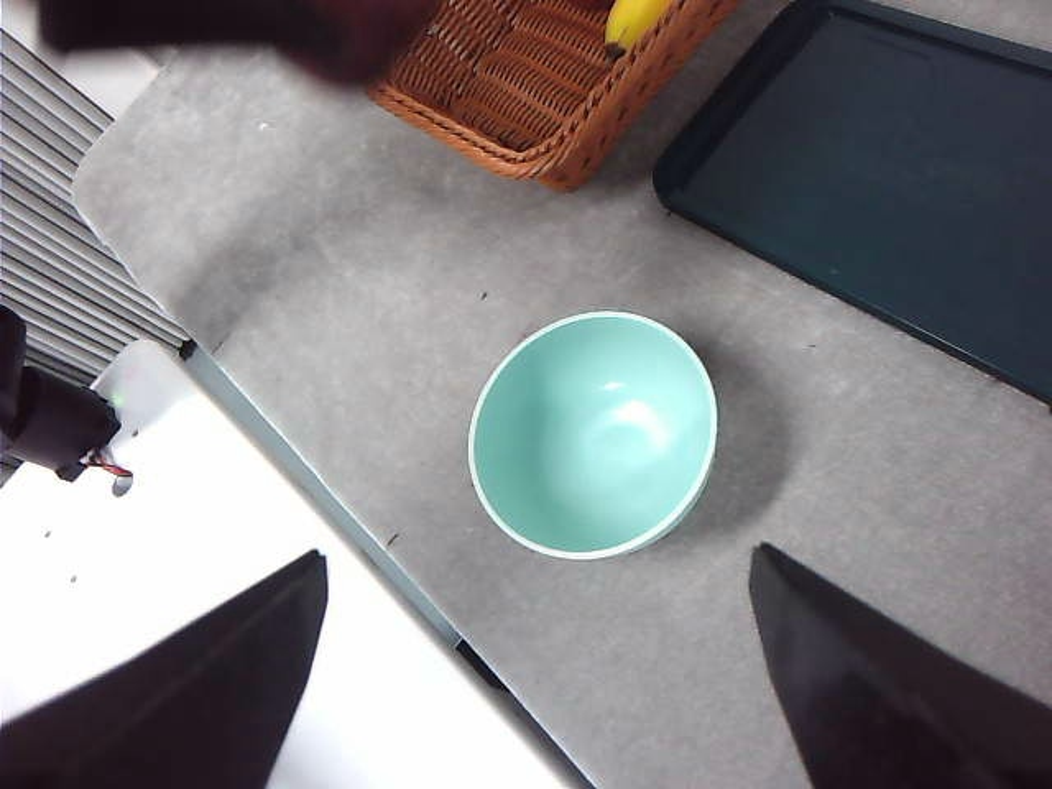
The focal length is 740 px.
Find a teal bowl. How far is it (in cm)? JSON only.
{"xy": [594, 423], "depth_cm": 39.5}
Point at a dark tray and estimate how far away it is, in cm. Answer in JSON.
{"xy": [872, 152], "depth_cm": 39.8}
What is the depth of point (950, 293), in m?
0.354
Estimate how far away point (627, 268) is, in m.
0.434
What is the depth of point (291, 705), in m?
0.108
